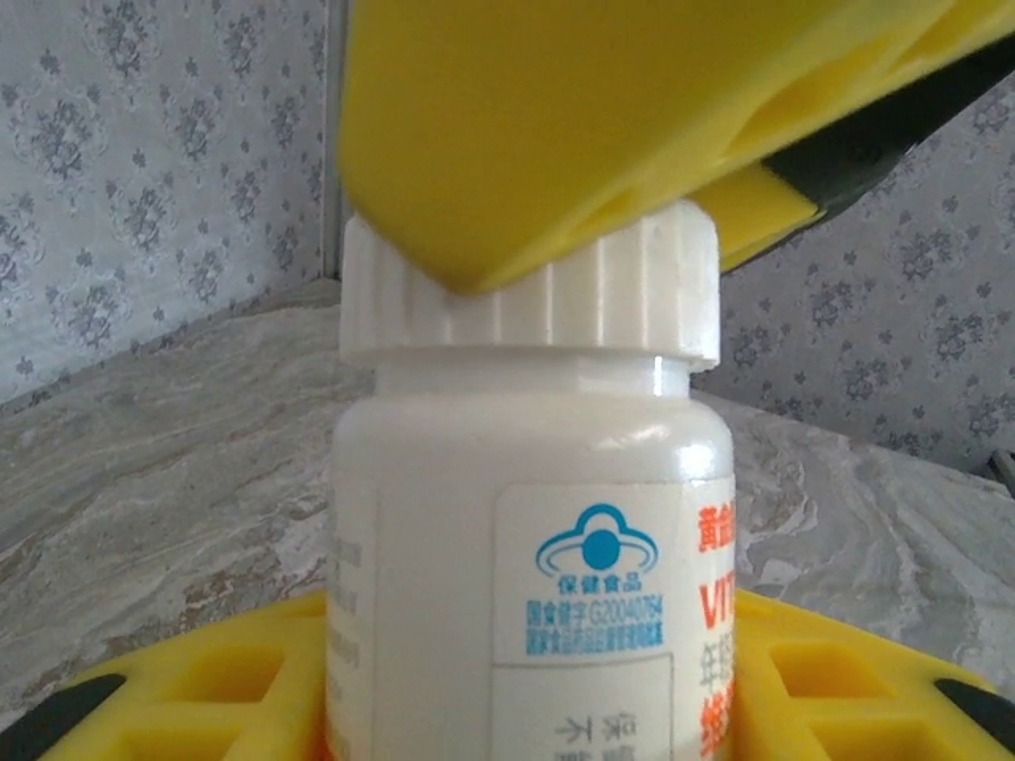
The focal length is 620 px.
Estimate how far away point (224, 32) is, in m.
0.513
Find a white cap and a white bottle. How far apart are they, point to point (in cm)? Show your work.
White cap: at (636, 292), depth ≈ 5.3 cm
White bottle: at (530, 585), depth ≈ 4.9 cm
Difference in the image plane ≈ 2.5 cm
Depth difference = 5.3 − 4.9 = 0.4 cm
Straight-line distance = √(difference in the image plane² + depth difference²) = √(2.5² + 0.4²) = 2.5 cm
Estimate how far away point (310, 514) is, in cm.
37.6
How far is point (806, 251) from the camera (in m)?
0.595
